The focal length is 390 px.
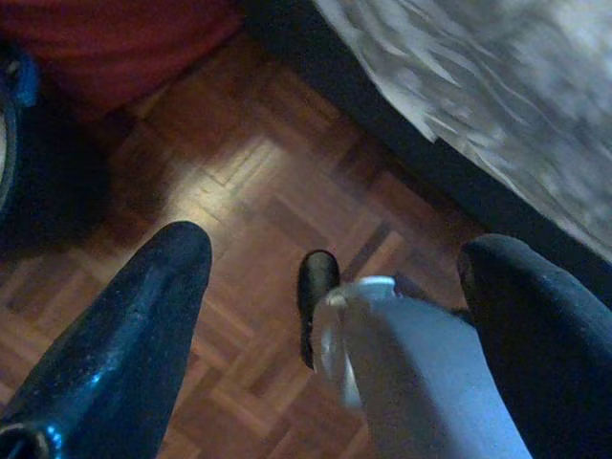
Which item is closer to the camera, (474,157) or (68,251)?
(474,157)

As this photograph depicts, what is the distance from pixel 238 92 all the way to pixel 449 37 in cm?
40.2

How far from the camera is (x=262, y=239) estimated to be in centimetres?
63.9

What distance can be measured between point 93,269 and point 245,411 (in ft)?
1.106

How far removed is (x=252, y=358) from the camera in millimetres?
642

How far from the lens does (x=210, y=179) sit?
0.630 m

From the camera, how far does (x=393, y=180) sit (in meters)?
0.644

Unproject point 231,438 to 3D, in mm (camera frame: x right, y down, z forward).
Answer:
(-122, 350, 642)

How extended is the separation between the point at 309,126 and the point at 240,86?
12.6 cm

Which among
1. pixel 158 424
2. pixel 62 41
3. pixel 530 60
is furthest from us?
pixel 62 41

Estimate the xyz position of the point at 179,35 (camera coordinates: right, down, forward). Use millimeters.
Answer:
(-158, -238, 488)

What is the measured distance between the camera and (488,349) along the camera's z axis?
9.0 centimetres

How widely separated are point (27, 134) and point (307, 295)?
411 millimetres

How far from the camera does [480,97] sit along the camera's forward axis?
1.080 feet

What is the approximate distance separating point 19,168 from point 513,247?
0.410 metres

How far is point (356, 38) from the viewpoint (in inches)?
13.90

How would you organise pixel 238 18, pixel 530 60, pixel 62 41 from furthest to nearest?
pixel 238 18
pixel 62 41
pixel 530 60

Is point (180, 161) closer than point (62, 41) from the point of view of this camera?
No

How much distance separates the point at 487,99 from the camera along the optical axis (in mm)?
328

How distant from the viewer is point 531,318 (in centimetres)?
7.2

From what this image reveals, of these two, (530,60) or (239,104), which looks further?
(239,104)

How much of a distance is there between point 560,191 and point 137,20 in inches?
18.20

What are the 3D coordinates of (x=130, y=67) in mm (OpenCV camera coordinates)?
(-215, -195, 478)
